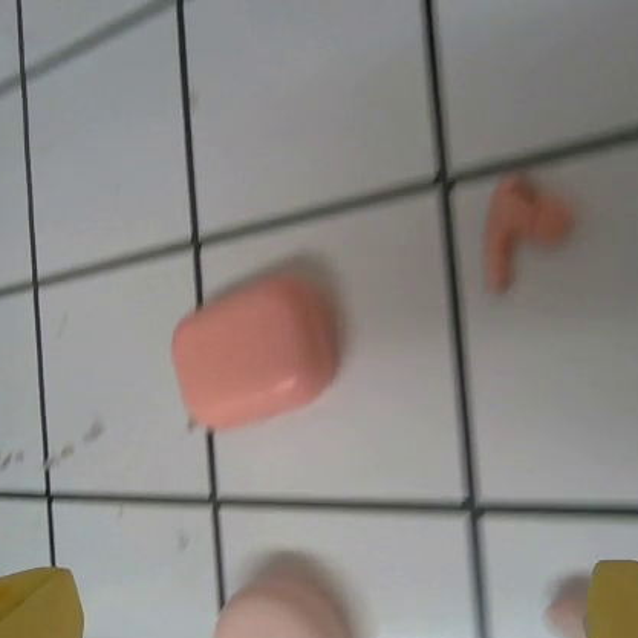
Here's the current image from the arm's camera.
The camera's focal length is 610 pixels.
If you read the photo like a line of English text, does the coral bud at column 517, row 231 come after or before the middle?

After

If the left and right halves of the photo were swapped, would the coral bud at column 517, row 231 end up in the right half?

No

